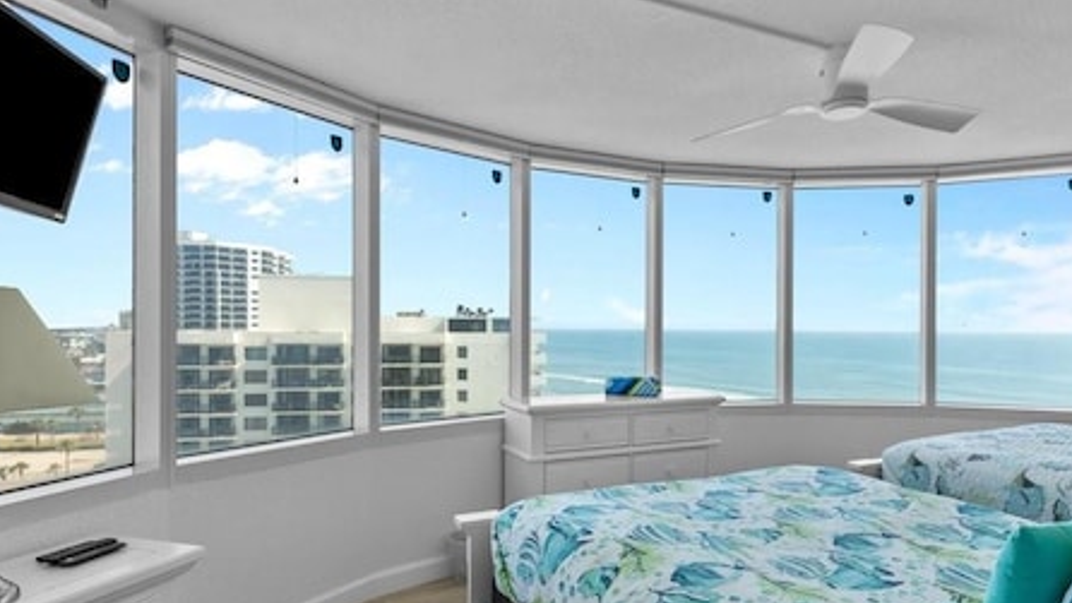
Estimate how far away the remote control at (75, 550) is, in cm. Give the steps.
Edges: (41, 564), (123, 541)
Actual size parallel to the image plane: about 24.1 cm
Size in pixels = sqrt((123 - 41)^2 + (564 - 541)^2) = 85 px
Focal length: about 720 px
Depth = focal length * actual size / size in pixels = 720 * 24.1 / 85 = 204.1 cm
